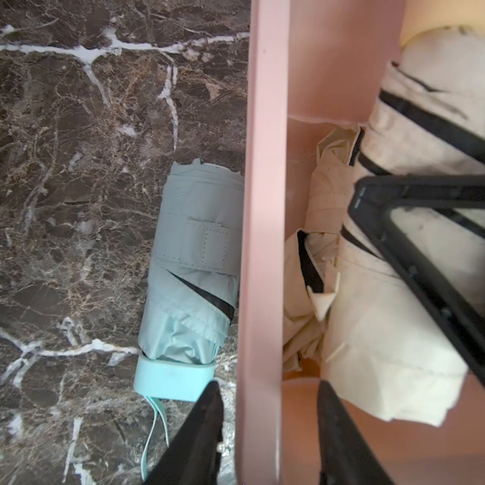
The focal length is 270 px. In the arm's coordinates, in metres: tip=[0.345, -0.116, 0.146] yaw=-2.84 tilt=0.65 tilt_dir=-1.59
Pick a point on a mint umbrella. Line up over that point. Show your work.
Mint umbrella: pixel (191, 260)
Spot straight below the gripper: (269, 395)
Offset right in the image ≈ -0.031 m
Offset up in the image ≈ 0.052 m
Image right, in the arm's axes = (cos(yaw), sin(yaw)) = (cos(-2.84), sin(-2.84)) = (-0.955, -0.297)
Image up, in the arm's axes = (-sin(yaw), cos(yaw)) = (0.297, -0.955)
Move = offset right × image right + offset up × image up = -0.031 × (-0.955, -0.297) + 0.052 × (0.297, -0.955) = (0.045, -0.040) m
Target = tip + move = (0.345, -0.116) + (0.045, -0.040) = (0.390, -0.156) m
Distance to move = √(0.045² + (-0.040)²) = 0.060 m
Lined up to begin with (within 0.02 m)? 0.060 ≥ 0.02, so no
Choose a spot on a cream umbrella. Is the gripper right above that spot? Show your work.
Cream umbrella: pixel (436, 138)
Spot straight below the gripper: (269, 395)
Offset right in the image ≈ 0.052 m
Offset up in the image ≈ 0.081 m
Image right, in the arm's axes = (cos(yaw), sin(yaw)) = (cos(-2.84), sin(-2.84)) = (-0.955, -0.297)
Image up, in the arm's axes = (-sin(yaw), cos(yaw)) = (0.297, -0.955)
Move = offset right × image right + offset up × image up = 0.052 × (-0.955, -0.297) + 0.081 × (0.297, -0.955) = (-0.026, -0.093) m
Target = tip + move = (0.345, -0.116) + (-0.026, -0.093) = (0.319, -0.209) m
Distance to move = √((-0.026)² + (-0.093)²) = 0.097 m
Lined up (within 0.02 m)? 0.097 ≥ 0.02, so no
